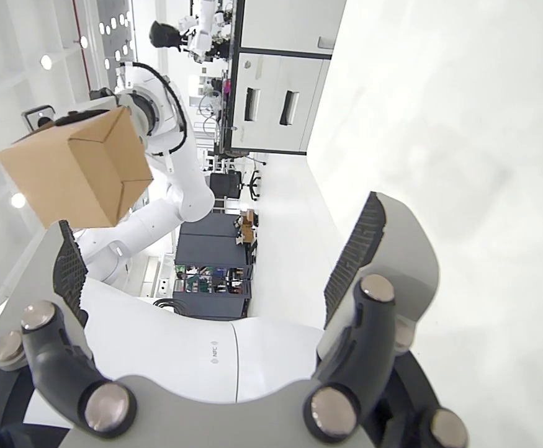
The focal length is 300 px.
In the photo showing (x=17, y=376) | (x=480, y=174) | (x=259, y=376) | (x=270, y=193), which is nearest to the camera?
(x=17, y=376)

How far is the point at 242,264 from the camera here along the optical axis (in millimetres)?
4971

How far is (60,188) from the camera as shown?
0.21m

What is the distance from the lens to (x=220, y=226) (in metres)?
4.92

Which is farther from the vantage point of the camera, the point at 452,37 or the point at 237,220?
the point at 237,220

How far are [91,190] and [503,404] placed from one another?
15.37 inches

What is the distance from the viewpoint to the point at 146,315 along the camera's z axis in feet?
1.69

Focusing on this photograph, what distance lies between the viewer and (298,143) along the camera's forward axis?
3.767 feet

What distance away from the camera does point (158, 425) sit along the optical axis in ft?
0.17

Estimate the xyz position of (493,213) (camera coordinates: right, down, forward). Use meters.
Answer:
(0.206, -0.009, 0.305)

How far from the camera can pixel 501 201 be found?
0.30m

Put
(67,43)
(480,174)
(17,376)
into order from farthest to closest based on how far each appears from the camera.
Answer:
(67,43) > (480,174) > (17,376)

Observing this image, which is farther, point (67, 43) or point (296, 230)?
point (67, 43)

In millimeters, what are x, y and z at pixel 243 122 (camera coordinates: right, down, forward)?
(-113, -356, 1048)

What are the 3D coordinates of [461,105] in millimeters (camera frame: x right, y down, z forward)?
(204, -128, 344)

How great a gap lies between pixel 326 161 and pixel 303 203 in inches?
82.82

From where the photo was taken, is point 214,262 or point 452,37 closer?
point 452,37

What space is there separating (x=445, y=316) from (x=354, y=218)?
0.25 metres

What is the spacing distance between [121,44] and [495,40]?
23.749 feet

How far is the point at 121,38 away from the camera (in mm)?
5568

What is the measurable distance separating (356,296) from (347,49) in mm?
674

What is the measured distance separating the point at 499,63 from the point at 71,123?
15.82 inches

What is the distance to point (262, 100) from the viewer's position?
1003 mm
